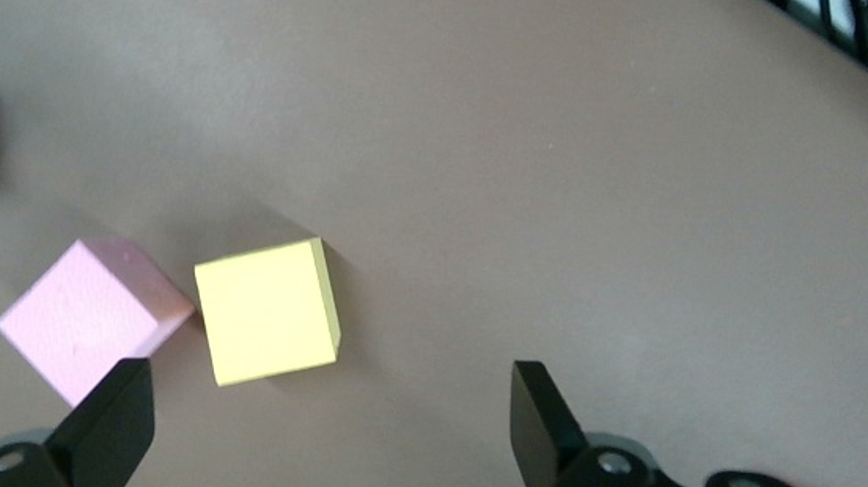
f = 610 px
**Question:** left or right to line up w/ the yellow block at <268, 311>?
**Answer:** Left!

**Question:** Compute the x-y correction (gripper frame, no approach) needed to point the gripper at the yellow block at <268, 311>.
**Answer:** Left: 4.1 centimeters; down: 2.3 centimeters

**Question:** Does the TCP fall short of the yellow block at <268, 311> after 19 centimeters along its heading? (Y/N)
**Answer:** N

